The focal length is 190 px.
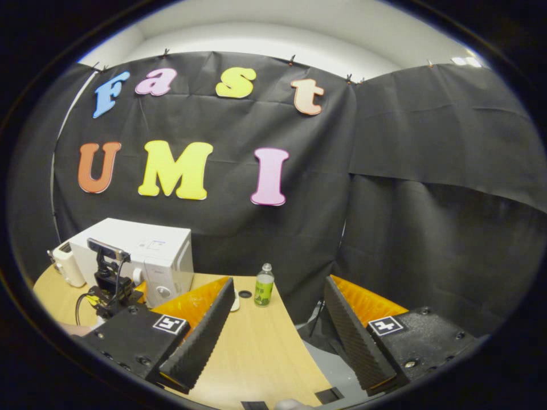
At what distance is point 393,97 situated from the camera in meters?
0.617

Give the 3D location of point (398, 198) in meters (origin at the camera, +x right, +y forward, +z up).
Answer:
(0.528, 0.640, 0.035)

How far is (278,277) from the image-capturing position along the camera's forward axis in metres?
0.952

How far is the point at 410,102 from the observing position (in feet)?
1.739

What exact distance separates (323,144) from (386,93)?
52.8 centimetres

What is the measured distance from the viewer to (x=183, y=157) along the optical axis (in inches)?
30.38

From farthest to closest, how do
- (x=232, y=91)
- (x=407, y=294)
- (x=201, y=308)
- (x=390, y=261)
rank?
(x=232, y=91), (x=390, y=261), (x=407, y=294), (x=201, y=308)

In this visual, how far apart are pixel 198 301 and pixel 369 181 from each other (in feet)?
2.997

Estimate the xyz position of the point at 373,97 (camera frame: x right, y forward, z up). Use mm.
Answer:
(568, 750, 712)

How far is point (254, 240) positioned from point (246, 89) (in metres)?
0.916

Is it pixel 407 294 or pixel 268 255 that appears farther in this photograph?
pixel 268 255

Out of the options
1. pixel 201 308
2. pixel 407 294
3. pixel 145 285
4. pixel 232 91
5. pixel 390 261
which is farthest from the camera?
pixel 232 91

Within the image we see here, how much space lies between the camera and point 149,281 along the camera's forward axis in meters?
0.380

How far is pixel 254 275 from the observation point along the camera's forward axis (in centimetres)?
92.1

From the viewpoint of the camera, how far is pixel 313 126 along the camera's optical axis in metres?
0.869

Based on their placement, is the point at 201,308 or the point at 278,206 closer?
the point at 201,308

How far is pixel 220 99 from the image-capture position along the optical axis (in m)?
0.763

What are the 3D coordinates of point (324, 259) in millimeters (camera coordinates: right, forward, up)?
(299, 995, -365)

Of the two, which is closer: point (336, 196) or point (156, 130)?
point (156, 130)

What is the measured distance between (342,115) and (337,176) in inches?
16.95

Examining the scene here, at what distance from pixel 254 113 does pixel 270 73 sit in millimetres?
348

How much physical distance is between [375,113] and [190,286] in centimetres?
131.1

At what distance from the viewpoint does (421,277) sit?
459 mm
